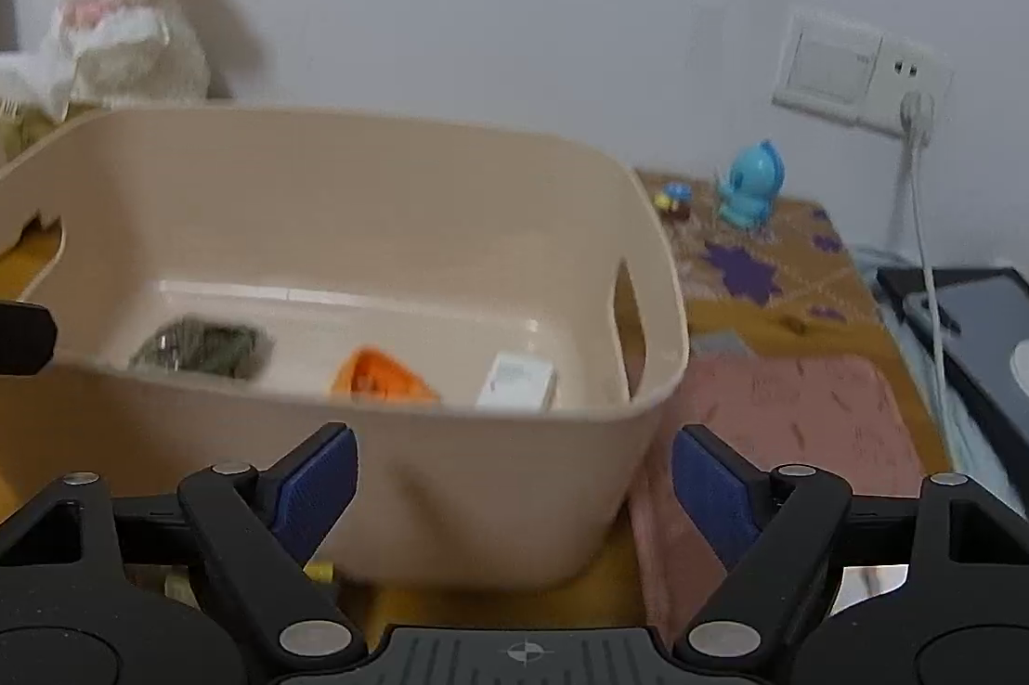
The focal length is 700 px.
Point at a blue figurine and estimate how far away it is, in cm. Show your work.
Pixel: (752, 184)
Edge pixels: (733, 225), (768, 140)
Size in the image = sqrt((768 - 733)**2 + (225 - 140)**2) = 92 px
Real size ~ 7.5 cm
Depth = focal length * real size / size in the image = 700 * 7.5 / 92 = 57.1 cm
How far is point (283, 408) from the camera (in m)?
0.176
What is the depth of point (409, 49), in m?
0.577
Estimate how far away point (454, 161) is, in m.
0.356
